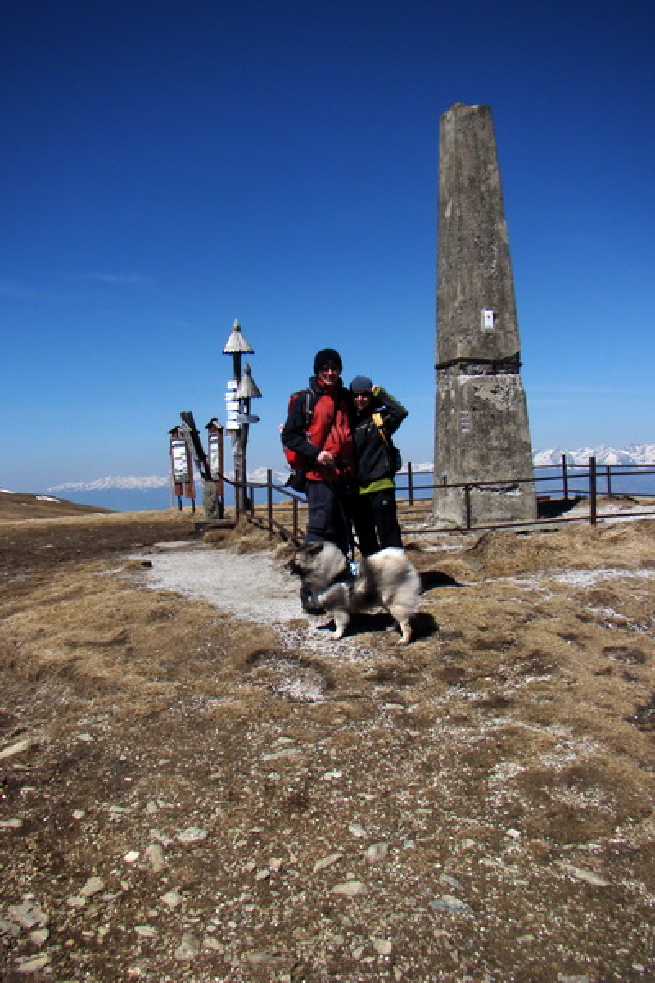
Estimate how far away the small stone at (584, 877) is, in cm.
259.8
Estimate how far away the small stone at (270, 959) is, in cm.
226.4
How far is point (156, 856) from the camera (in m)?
2.805
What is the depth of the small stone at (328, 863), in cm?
273.6
